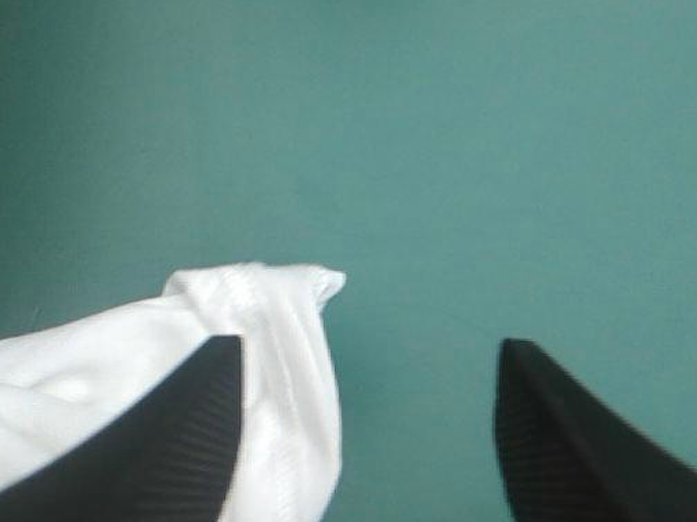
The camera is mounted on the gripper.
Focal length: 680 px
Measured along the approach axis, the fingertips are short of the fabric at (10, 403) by 0.06 m.
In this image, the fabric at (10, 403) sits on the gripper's left.
